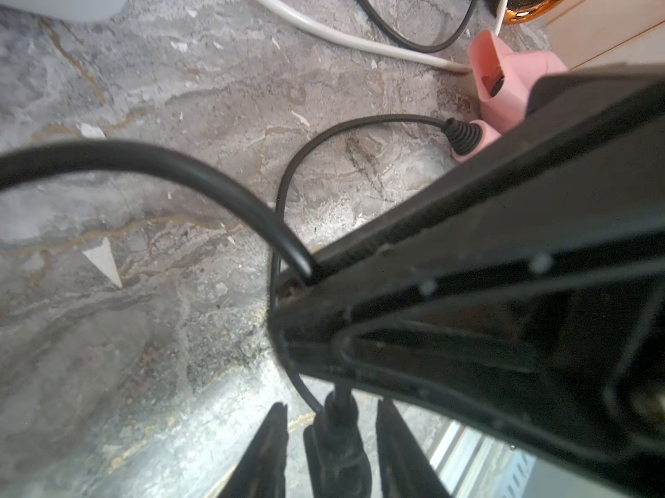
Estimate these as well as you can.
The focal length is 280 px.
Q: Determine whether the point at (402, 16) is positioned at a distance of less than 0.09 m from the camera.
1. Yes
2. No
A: 2. No
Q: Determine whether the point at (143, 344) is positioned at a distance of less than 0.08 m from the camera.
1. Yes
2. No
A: 2. No
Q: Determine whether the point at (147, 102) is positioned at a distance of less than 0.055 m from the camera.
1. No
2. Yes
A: 1. No
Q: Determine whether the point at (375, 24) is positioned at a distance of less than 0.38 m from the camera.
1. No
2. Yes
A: 2. Yes
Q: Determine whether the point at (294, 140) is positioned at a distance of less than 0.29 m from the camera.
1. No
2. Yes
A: 2. Yes
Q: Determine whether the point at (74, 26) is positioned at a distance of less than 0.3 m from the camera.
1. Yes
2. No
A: 1. Yes
